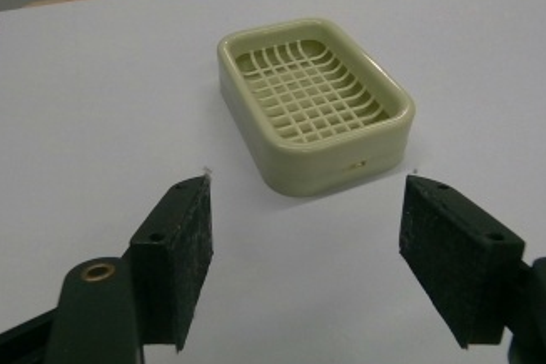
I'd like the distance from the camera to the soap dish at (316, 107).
21.4 cm
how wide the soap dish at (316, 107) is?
9.0 cm
